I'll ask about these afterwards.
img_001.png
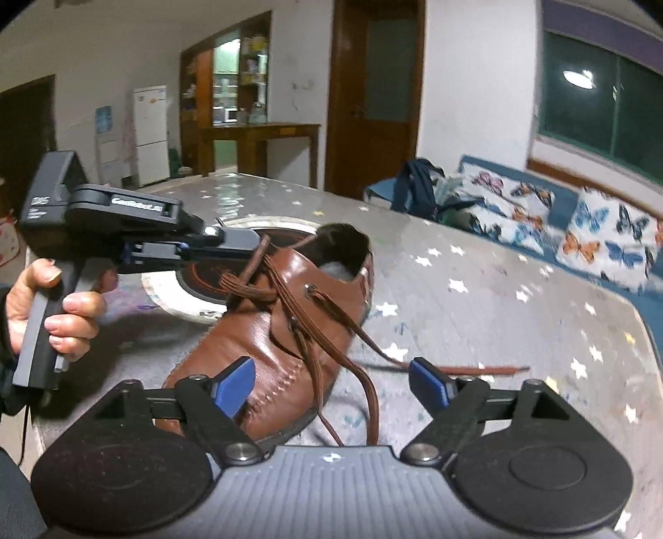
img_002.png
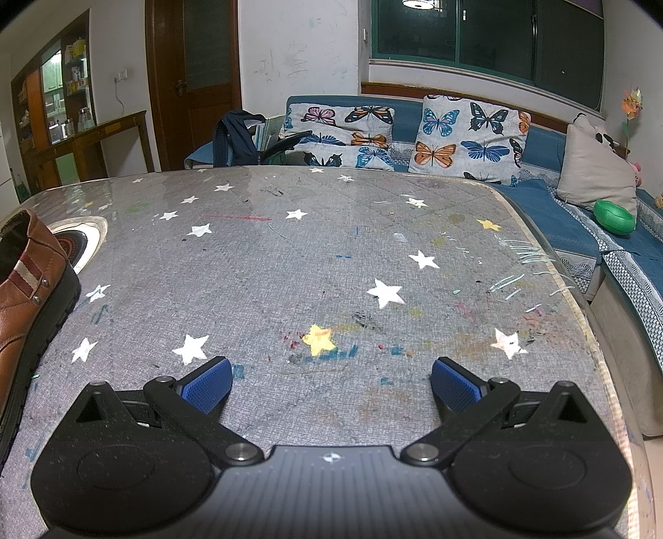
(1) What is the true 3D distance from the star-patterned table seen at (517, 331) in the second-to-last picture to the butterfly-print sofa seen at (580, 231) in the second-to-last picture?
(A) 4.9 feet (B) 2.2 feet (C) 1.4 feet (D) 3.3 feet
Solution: A
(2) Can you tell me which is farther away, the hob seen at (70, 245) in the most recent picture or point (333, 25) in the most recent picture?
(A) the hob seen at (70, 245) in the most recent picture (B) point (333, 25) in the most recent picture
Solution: B
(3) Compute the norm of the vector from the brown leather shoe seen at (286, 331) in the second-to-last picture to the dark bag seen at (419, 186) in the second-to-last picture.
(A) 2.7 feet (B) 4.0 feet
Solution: B
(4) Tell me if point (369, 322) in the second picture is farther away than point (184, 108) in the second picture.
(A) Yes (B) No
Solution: B
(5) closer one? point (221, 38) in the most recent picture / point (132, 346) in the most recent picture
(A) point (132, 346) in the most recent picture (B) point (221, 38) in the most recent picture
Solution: A
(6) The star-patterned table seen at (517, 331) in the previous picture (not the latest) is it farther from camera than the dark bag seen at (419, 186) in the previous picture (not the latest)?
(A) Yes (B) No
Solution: B
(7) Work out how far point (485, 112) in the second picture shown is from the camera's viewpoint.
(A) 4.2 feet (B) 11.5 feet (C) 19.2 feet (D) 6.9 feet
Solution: A
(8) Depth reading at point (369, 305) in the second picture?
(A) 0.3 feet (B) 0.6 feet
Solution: B
